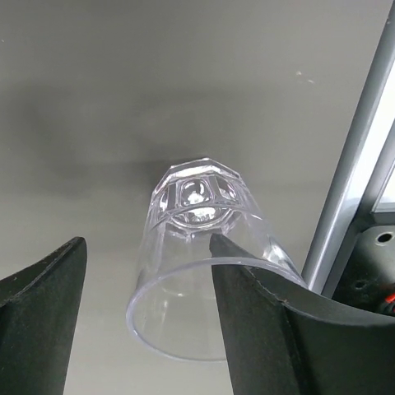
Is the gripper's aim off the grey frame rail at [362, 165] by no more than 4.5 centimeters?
Nope.
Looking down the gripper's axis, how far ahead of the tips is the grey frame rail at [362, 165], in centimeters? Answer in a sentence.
In the gripper's forward direction, the gap from the tips to the grey frame rail at [362, 165] measures 3.2 centimeters.
